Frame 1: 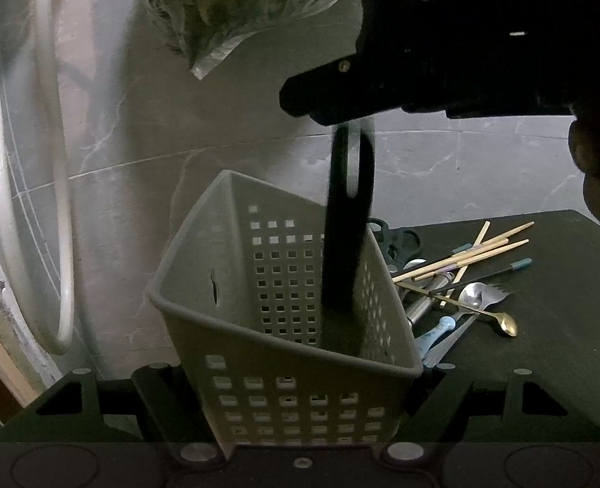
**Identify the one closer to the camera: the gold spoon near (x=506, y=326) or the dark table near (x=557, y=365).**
dark table

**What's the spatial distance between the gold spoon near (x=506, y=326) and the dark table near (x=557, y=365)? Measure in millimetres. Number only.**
67

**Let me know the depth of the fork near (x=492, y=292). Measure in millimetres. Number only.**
325

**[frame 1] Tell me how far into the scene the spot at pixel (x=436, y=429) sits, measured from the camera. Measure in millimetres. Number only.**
65

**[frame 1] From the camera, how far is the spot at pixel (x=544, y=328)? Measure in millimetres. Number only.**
292

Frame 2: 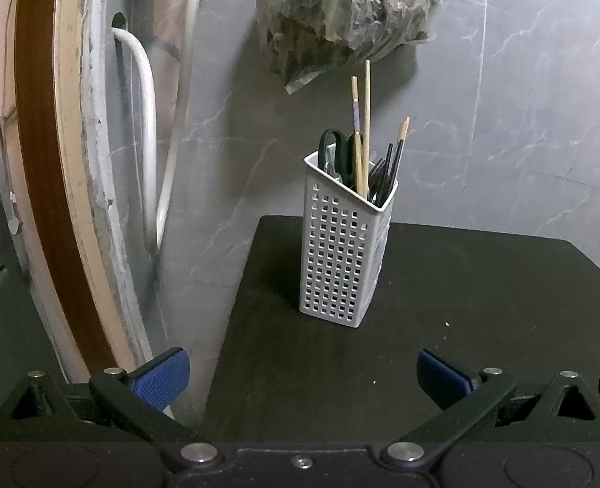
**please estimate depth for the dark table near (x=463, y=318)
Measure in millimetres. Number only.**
405

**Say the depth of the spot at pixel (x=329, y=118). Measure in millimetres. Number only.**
580

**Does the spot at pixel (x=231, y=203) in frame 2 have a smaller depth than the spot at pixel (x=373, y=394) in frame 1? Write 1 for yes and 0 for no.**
0

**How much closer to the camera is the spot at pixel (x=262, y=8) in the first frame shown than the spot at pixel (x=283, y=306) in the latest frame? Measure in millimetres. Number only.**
182

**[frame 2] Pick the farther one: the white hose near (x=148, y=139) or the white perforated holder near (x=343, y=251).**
white hose

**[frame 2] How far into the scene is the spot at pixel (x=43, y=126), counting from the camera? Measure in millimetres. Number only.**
428

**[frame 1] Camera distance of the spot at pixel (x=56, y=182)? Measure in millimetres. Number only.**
335

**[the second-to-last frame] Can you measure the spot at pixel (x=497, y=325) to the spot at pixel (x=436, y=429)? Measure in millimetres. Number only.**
291

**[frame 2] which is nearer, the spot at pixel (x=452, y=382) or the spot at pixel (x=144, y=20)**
spot at pixel (x=452, y=382)

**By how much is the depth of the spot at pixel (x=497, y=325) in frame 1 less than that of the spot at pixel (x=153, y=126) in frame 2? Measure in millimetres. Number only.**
116

